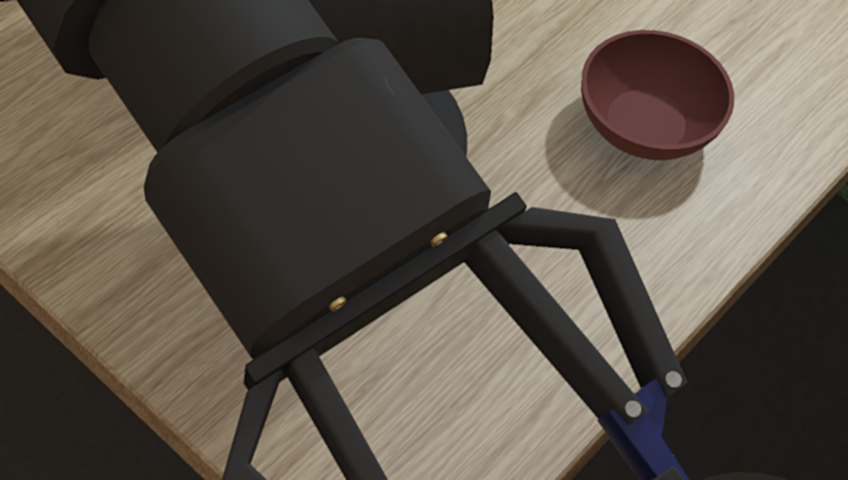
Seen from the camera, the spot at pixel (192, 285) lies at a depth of 68.2 cm.
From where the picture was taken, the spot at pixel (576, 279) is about 70.1 cm away.
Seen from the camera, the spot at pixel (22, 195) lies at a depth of 70.5 cm.
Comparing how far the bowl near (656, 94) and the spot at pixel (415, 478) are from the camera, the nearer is the spot at pixel (415, 478).
